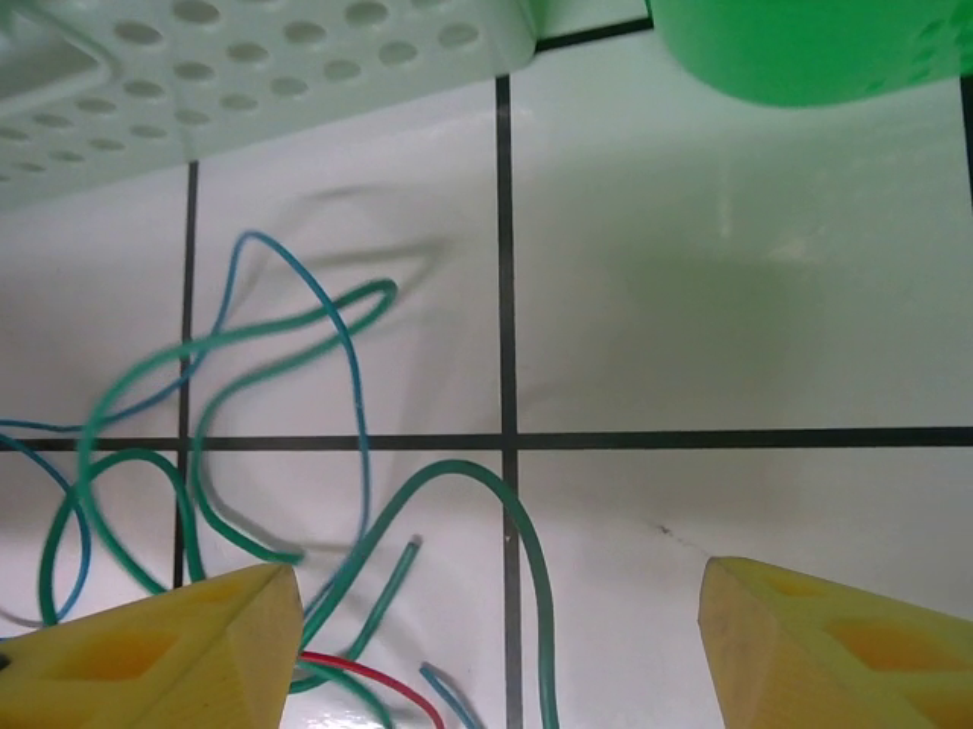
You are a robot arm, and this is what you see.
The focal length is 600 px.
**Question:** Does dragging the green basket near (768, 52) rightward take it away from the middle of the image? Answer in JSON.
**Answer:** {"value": "yes"}

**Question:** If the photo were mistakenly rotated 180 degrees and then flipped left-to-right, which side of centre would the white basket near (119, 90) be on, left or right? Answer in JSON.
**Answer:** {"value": "left"}

